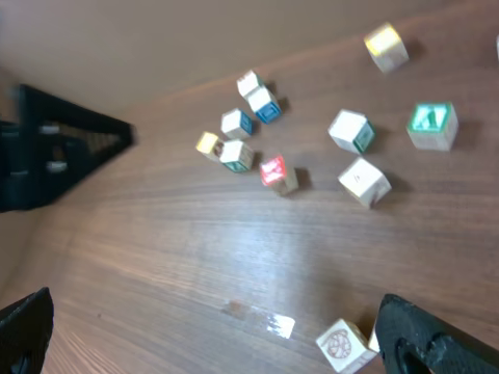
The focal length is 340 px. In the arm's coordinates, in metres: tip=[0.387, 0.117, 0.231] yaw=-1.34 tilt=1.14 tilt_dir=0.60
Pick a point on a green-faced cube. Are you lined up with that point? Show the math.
Green-faced cube: at (434, 121)
Where the gripper would land if lowered vertically: (412, 373)
Gap right in the image ~ 0.079 m
Gap up in the image ~ 0.191 m
Image right, in the arm's axes = (cos(yaw), sin(yaw)) = (cos(-1.34), sin(-1.34)) = (0.229, -0.973)
Image up, in the arm's axes = (-sin(yaw), cos(yaw)) = (0.973, 0.229)
Move = gap right * image right + gap up * image up = 0.079 * (0.229, -0.973) + 0.191 * (0.973, 0.229) = (0.204, -0.033) m
New position = tip + move = (0.387, 0.117) + (0.204, -0.033) = (0.591, 0.084) m
Length of the move = sqrt(0.204**2 + (-0.033)**2) = 0.207 m
Lined up (within 0.02 m)? 0.207 >= 0.02, so no
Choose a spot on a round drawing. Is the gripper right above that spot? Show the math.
Round drawing: at (339, 347)
Where the gripper would land if lowered vertically: (412, 373)
Gap right in the image ~ -0.043 m
Gap up in the image ~ 0.018 m
Image right, in the arm's axes = (cos(yaw), sin(yaw)) = (cos(-1.34), sin(-1.34)) = (0.229, -0.973)
Image up, in the arm's axes = (-sin(yaw), cos(yaw)) = (0.973, 0.229)
Move = gap right * image right + gap up * image up = -0.043 * (0.229, -0.973) + 0.018 * (0.973, 0.229) = (0.008, 0.046) m
New position = tip + move = (0.387, 0.117) + (0.008, 0.046) = (0.395, 0.163) m
Length of the move = sqrt(0.008**2 + 0.046**2) = 0.047 m
Lined up (within 0.02 m)? 0.047 >= 0.02, so no
